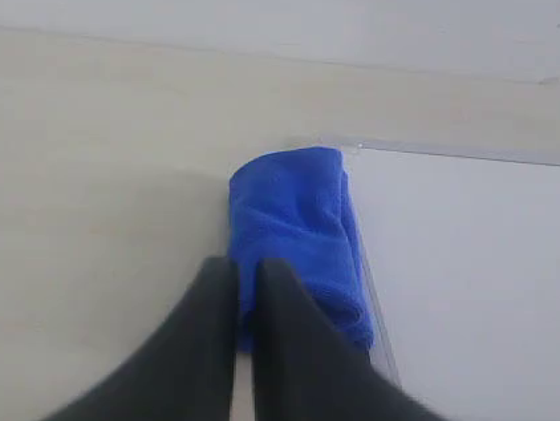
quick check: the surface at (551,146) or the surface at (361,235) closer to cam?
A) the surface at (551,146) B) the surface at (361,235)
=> B
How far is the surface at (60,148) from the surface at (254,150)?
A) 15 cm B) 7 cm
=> A
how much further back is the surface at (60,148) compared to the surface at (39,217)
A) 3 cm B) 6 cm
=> B
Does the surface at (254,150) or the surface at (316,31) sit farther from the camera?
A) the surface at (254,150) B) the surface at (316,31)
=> B
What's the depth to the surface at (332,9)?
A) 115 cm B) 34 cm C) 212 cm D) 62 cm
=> D
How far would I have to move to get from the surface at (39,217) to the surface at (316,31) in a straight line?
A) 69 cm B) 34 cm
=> B
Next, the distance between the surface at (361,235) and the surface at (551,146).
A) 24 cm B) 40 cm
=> A
